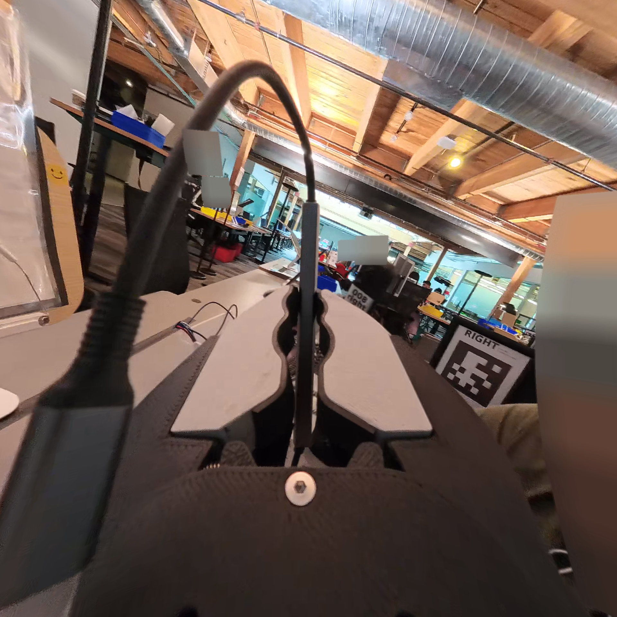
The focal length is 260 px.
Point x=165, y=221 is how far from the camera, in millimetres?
57 millimetres.
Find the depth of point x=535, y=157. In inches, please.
142.2 inches.
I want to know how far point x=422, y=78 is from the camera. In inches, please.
85.3 inches.
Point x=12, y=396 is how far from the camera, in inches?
13.5 inches.
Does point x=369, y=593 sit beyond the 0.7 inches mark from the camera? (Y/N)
Y.
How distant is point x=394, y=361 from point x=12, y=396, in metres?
0.503 metres.
